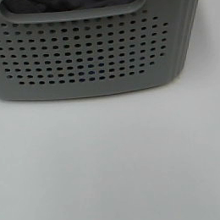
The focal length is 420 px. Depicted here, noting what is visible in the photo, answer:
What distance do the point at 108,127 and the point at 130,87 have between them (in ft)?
0.158

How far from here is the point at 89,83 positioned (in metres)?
0.422

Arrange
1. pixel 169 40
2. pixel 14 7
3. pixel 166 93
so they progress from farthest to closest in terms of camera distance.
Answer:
pixel 166 93
pixel 169 40
pixel 14 7

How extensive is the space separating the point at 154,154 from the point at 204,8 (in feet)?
0.743

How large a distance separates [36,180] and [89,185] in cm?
5.0

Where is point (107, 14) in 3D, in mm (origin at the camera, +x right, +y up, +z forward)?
(-2, 79, 342)

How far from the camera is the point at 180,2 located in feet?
1.171

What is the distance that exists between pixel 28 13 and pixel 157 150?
17.9cm

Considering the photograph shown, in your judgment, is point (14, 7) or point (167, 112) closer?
point (14, 7)

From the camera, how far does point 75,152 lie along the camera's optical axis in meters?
0.412

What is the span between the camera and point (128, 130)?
42.6cm

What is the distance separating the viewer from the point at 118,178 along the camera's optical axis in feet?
1.294

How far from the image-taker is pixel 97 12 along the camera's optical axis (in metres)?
0.342

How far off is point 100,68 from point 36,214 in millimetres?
147

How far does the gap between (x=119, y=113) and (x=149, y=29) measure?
0.339 ft

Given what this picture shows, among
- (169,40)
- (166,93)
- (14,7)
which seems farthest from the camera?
(166,93)

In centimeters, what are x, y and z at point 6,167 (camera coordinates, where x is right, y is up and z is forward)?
(-10.0, -5.5, 40.5)

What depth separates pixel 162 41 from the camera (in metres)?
0.392

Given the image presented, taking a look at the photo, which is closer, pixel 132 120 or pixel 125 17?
pixel 125 17

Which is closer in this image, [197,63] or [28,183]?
[28,183]

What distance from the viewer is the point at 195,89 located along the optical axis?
45.3 centimetres

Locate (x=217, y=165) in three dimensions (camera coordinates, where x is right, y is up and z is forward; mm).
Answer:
(100, -51, 400)

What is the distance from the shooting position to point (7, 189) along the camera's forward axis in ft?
1.284
